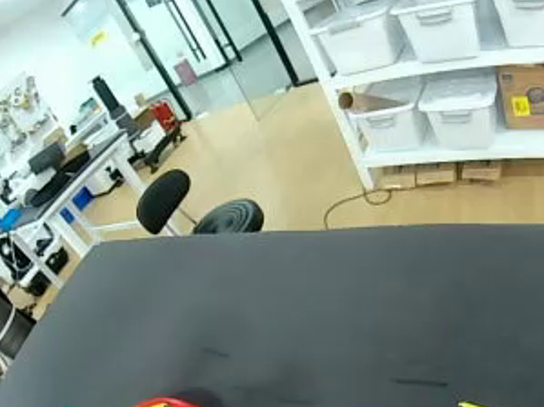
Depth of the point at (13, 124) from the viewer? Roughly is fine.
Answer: approximately 353 cm
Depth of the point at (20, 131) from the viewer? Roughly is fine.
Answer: approximately 360 cm
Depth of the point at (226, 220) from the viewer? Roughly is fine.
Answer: approximately 143 cm
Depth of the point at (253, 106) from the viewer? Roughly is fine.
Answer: approximately 372 cm
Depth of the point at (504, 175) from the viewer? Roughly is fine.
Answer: approximately 142 cm
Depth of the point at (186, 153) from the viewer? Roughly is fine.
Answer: approximately 361 cm
